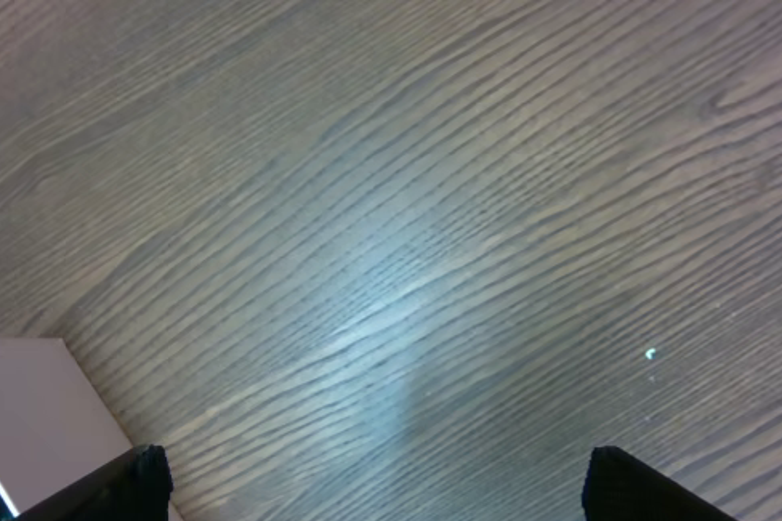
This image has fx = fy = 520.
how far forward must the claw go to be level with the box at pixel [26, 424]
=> 149 mm
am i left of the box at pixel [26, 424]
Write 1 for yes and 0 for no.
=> 0
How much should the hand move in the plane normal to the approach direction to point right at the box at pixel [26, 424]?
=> left: 185 mm; down: 112 mm
